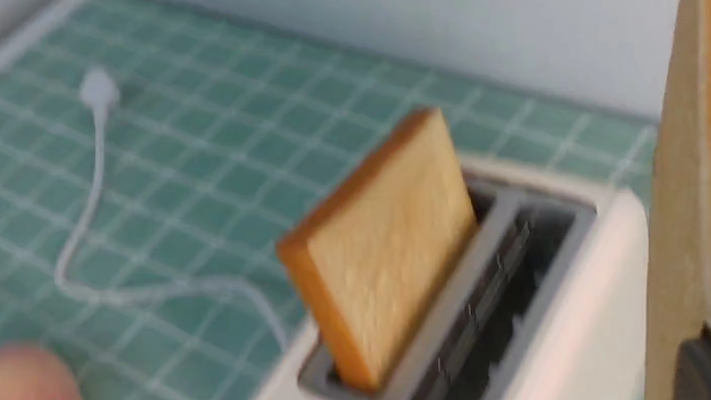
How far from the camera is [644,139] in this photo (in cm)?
65.6

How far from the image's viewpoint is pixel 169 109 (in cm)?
82.5

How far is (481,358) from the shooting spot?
15.57 inches

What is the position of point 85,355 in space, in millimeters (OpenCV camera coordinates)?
(-190, 110, 669)

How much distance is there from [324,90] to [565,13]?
228 mm

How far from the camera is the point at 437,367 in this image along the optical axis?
1.301 feet

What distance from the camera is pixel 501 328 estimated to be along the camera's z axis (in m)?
0.403

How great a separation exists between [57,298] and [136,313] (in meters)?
0.074

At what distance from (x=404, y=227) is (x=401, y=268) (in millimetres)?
19

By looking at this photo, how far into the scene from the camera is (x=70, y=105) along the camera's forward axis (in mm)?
868

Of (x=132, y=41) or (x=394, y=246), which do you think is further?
(x=132, y=41)

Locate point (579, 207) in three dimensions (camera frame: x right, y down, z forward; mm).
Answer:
(105, 4, 429)

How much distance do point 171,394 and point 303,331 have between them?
0.240 m

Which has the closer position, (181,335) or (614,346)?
(614,346)

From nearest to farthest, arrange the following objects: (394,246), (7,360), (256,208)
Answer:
(394,246), (7,360), (256,208)

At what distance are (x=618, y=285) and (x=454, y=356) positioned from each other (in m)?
0.090

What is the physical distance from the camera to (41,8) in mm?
984

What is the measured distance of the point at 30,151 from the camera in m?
0.840

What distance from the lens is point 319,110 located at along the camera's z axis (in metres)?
0.771

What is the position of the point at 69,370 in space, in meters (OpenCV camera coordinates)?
(-0.198, 0.119, 0.663)

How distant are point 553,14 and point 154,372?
37.3 cm

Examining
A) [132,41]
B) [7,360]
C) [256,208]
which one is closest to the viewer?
[7,360]

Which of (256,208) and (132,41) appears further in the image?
(132,41)
